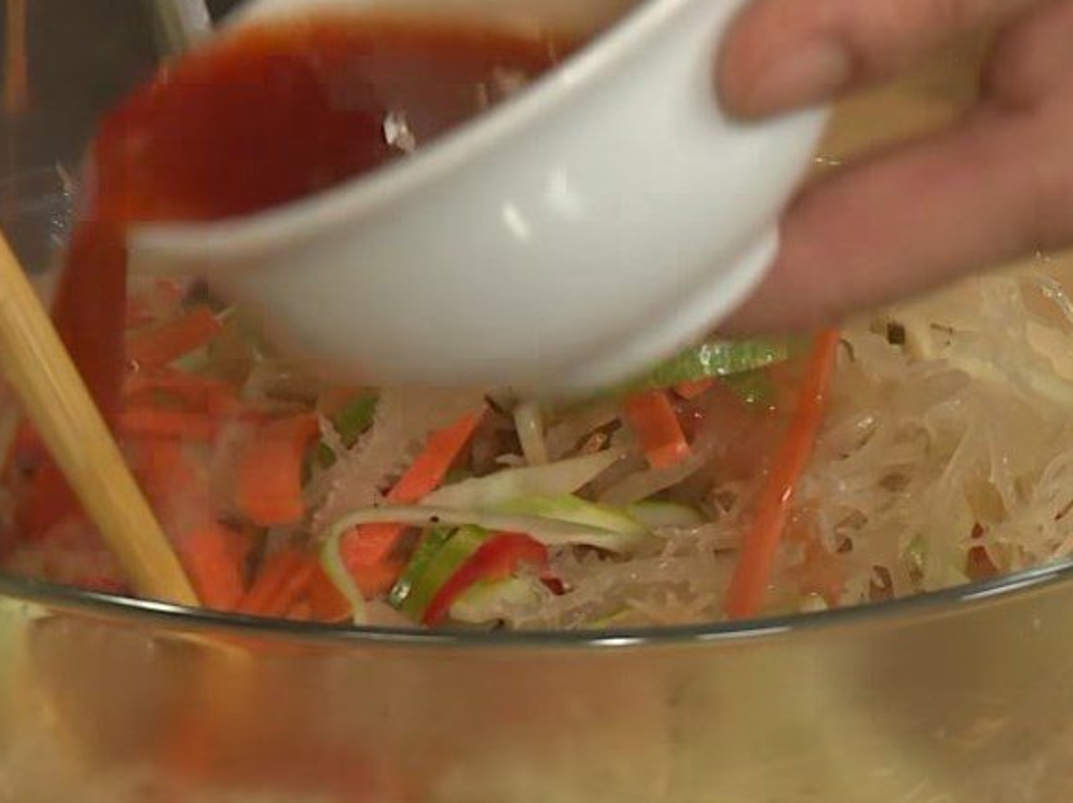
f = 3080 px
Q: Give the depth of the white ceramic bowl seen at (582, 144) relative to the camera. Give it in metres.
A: About 0.346 metres.
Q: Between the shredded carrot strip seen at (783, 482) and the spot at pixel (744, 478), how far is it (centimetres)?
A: About 0.9 centimetres.
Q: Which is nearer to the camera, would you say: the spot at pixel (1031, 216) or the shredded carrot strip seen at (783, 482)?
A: The spot at pixel (1031, 216).
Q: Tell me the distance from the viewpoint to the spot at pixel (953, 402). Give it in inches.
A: About 19.7 inches.
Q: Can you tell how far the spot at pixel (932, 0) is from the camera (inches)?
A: About 14.2 inches.
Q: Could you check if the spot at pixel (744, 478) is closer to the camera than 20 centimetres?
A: No.
